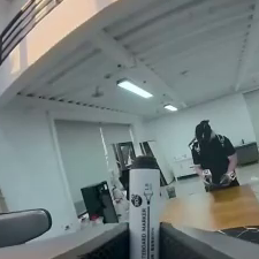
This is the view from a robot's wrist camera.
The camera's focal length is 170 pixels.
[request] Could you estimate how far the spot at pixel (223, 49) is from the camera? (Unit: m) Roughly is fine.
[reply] 3.0
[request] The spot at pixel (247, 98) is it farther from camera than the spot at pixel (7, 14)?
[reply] Yep
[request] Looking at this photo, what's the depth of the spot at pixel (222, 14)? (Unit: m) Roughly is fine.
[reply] 2.0
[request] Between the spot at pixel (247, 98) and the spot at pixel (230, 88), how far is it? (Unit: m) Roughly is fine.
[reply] 0.8
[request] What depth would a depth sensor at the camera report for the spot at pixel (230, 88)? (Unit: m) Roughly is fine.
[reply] 5.2
